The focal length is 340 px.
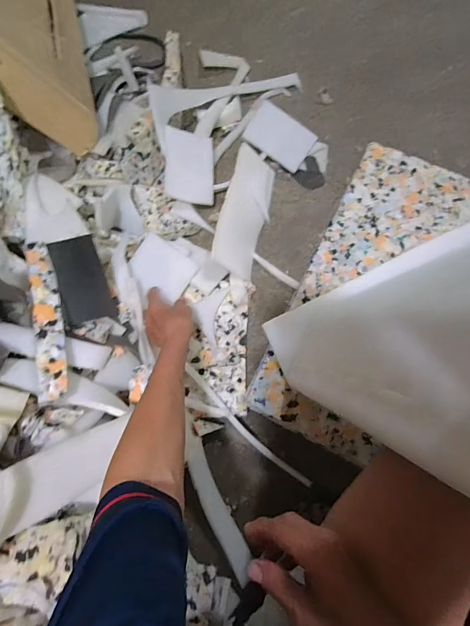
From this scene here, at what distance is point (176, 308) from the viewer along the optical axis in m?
0.54

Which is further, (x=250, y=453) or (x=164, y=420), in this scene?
(x=250, y=453)

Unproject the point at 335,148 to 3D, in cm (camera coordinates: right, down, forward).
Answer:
(25.2, -41.2, 85.5)

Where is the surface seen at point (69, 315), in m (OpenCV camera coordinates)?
(-0.268, 0.004, 0.551)

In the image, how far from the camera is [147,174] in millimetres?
737

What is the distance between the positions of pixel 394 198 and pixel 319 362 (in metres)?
0.48

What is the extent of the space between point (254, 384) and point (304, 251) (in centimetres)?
31.8

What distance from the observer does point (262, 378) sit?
0.63 meters

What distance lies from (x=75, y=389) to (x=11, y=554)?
0.667ft

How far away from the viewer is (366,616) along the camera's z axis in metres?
0.27

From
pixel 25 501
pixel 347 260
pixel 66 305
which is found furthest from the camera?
pixel 347 260

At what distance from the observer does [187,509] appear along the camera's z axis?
0.62 meters

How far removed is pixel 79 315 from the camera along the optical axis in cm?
55.6

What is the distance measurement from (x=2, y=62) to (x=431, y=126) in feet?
3.13

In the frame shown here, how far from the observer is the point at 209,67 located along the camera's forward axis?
0.92m

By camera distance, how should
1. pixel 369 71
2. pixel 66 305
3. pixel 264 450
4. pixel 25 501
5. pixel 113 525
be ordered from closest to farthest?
pixel 113 525 → pixel 25 501 → pixel 66 305 → pixel 264 450 → pixel 369 71

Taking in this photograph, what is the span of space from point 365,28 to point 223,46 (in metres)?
0.40

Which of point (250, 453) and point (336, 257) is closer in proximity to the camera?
point (250, 453)

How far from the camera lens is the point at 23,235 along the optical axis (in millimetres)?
607

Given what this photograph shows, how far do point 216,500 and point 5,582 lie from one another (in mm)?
303

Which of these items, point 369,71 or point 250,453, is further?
point 369,71

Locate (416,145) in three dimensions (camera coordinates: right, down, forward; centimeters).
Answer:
(44.7, -41.4, 84.2)

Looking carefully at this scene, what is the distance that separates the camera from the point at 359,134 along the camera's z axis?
2.829 feet
